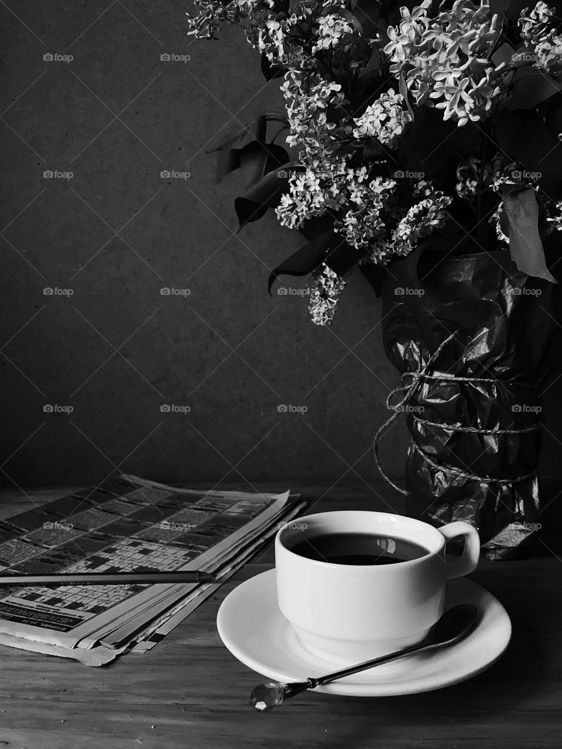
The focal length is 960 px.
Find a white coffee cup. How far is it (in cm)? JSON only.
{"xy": [366, 590], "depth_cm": 47.9}
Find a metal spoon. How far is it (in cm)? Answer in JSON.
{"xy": [432, 639], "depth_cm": 50.2}
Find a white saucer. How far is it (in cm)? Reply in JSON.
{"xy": [396, 677], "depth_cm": 47.7}
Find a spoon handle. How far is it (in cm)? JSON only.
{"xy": [288, 690], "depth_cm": 45.9}
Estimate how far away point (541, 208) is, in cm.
62.0
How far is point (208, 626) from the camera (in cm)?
57.7
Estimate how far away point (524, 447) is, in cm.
66.6
